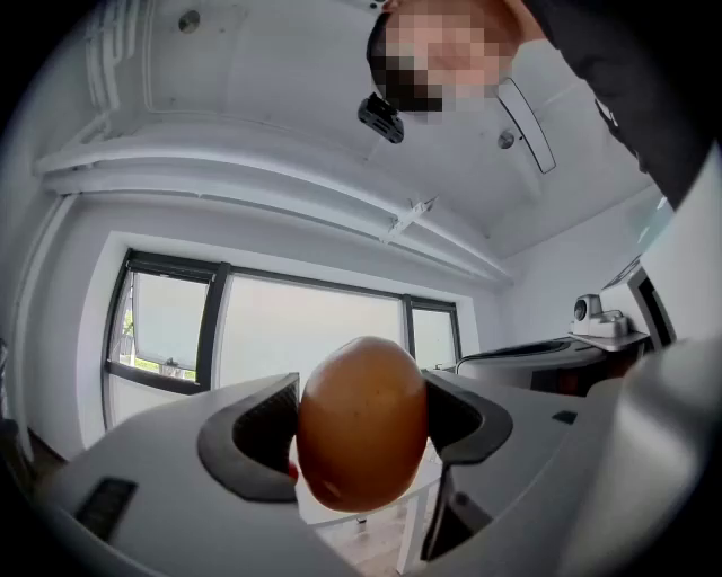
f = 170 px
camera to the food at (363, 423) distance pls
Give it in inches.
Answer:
2.7 in.
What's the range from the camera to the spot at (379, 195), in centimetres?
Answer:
84.1 cm.
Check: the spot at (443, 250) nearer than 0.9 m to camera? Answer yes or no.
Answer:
No.
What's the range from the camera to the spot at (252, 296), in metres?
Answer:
1.145 m.
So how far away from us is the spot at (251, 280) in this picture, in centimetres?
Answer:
117.2 cm.
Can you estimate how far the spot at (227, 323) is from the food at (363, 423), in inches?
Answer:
53.2 in.
